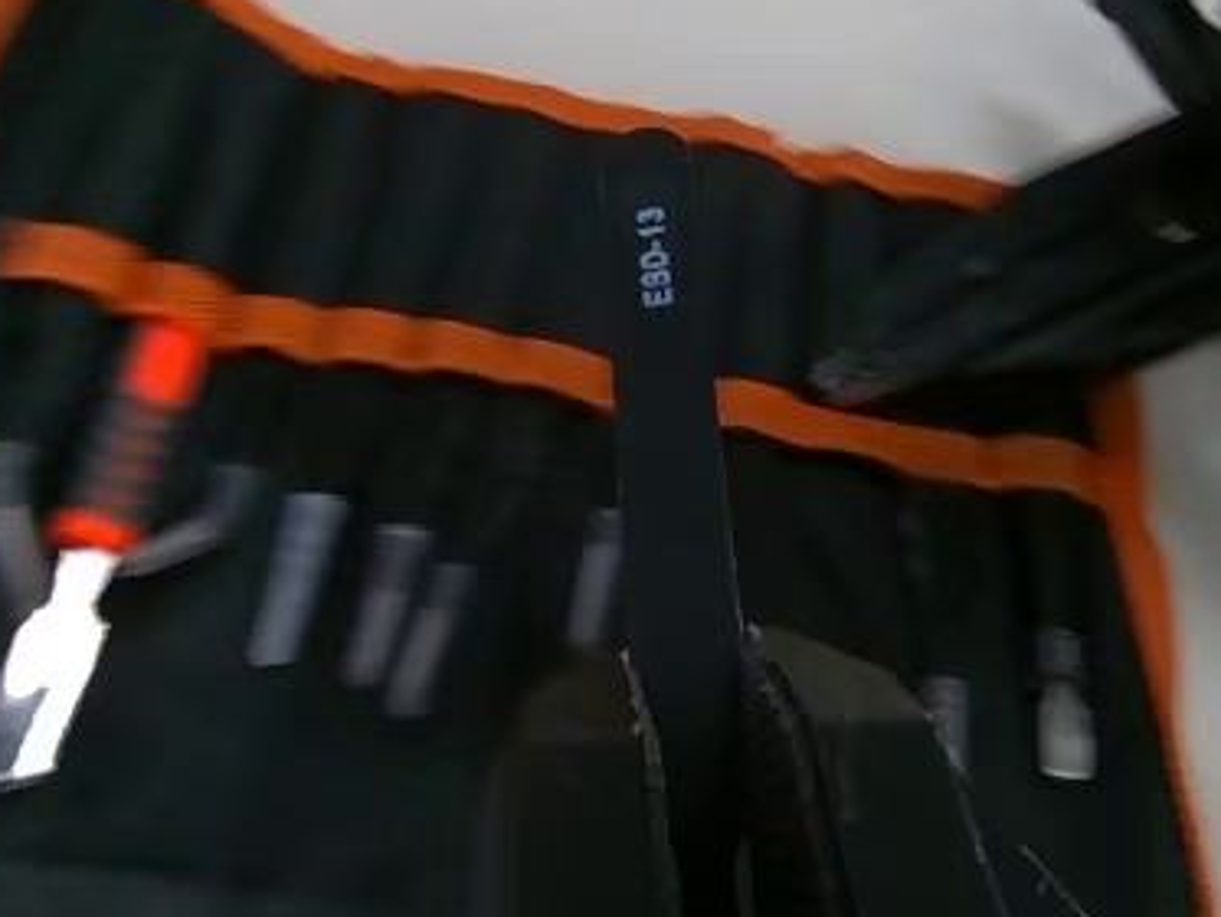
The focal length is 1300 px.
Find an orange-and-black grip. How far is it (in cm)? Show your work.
Position in the image: (165, 361)
Edge pixels: (92, 423), (165, 454)
Size in pixels = sqrt((165 - 92)^2 + (454 - 423)^2) = 79 px
True size ≈ 1.1 cm
Depth = focal length * true size / size in pixels = 1300 * 1.1 / 79 = 18.1 cm
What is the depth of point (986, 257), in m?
0.204
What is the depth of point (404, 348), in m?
0.204
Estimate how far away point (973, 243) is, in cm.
20.5
